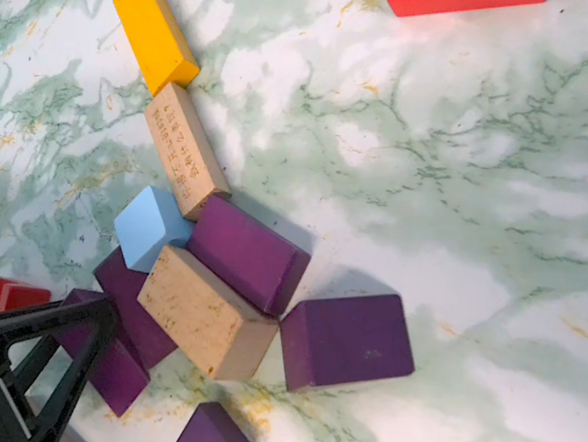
### I'm curious, is the tan block at column 215, row 326 wider than 5.2 cm? True or false?
False

### Which 3D move takes the tan block at column 215, row 326 to the blue cube at column 152, row 227, stated as camera left/right, up/down and forward/back distances?
3.2 cm left; 3.7 cm up; 3.4 cm forward

